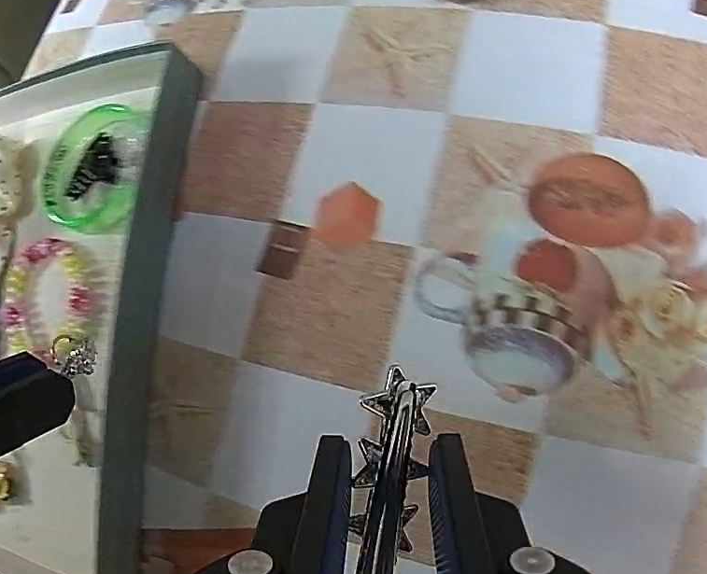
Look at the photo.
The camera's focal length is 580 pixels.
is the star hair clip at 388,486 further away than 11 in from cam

no

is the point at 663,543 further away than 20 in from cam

no

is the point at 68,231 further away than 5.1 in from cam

yes

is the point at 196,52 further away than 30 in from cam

no

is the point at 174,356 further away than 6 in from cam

yes

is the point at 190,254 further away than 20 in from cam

no

